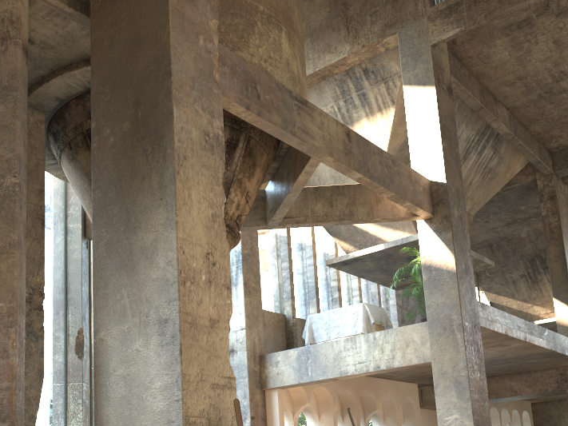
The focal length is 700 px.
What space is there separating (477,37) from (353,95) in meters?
2.52

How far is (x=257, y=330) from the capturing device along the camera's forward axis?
14.3m

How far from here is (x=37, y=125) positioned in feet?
30.6

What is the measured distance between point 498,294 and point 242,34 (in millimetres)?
18137

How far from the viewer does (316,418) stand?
1528cm

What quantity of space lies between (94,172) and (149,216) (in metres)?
0.97

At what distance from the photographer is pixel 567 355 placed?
50.7ft

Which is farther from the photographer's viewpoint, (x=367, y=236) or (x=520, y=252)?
(x=520, y=252)

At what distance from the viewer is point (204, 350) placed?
550cm

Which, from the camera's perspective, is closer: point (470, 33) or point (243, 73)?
point (243, 73)

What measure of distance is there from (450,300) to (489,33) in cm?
537

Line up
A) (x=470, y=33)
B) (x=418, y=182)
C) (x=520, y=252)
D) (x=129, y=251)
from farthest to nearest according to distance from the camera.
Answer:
1. (x=520, y=252)
2. (x=470, y=33)
3. (x=418, y=182)
4. (x=129, y=251)

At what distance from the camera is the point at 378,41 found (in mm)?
13878

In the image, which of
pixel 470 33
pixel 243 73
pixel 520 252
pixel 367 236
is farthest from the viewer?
pixel 520 252

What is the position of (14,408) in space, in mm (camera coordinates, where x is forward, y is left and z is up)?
(5569, 2221, -1591)

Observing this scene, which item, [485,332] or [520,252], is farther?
[520,252]

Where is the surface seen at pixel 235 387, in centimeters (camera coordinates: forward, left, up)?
(566, 40, -143)

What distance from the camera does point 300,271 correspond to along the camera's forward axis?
55.2 m

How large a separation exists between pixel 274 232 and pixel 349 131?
43609 millimetres

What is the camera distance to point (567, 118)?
56.2 feet

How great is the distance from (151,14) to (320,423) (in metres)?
10.9

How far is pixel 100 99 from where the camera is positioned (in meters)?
6.75

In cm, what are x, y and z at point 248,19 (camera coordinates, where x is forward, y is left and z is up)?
(928, 45, 235)
